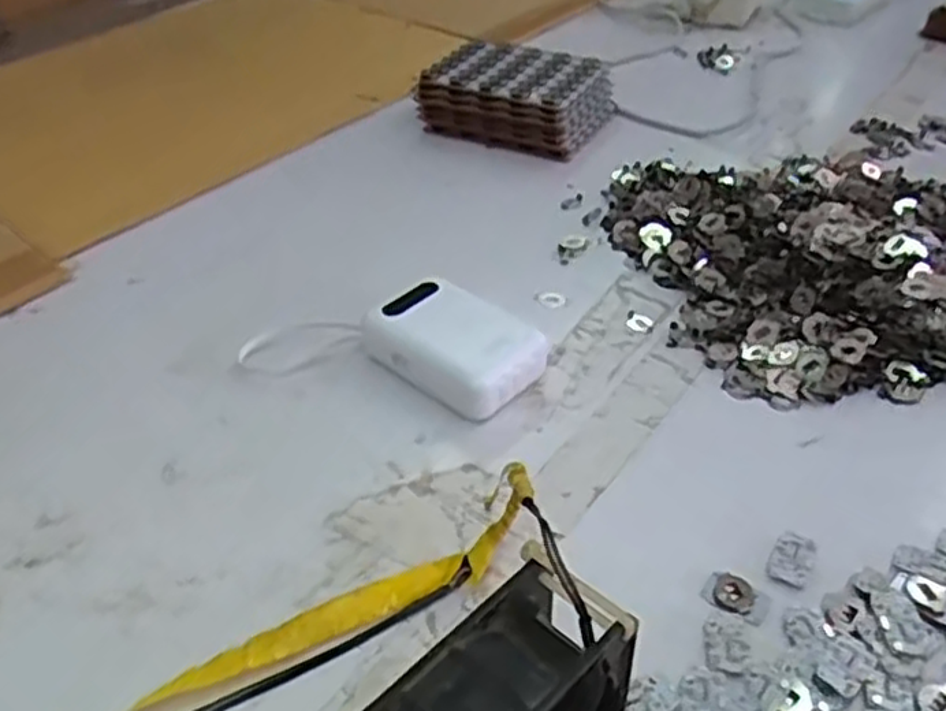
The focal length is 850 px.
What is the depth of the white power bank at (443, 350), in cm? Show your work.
Opposite edges: (387, 301), (526, 388)
Physical size ≈ 10.1 cm
Size in pixels = √((526 − 387)² + (388 − 301)²) = 164 px
Distance = focal length × physical size ÷ size in pixels = 850 × 10.1 ÷ 164 = 52.3 cm
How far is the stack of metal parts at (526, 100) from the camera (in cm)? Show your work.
Opposite edges: (416, 82), (611, 117)
Physical size ≈ 18.5 cm
Size in pixels = √((611 − 416)² + (117 − 82)²) = 198 px
Distance = focal length × physical size ÷ size in pixels = 850 × 18.5 ÷ 198 = 79.4 cm
